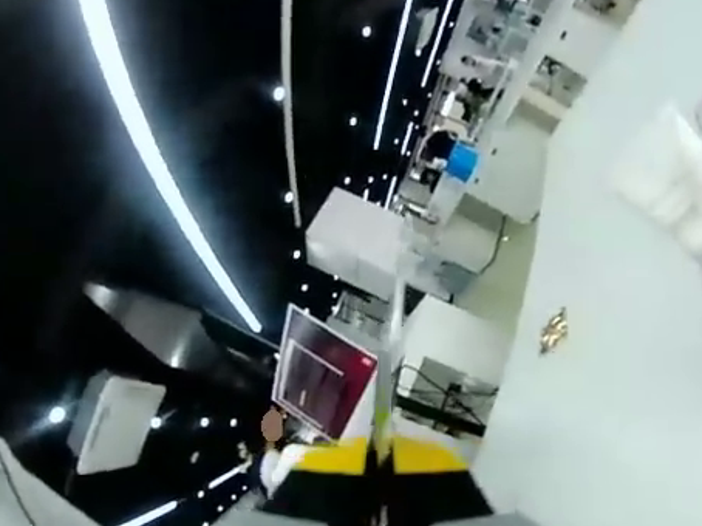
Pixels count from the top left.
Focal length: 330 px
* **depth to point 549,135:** 2.24 m
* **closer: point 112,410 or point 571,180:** point 571,180
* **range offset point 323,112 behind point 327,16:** 1.21 m
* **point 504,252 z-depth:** 3.24 m
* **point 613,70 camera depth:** 0.45 m
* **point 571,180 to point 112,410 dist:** 2.94 m
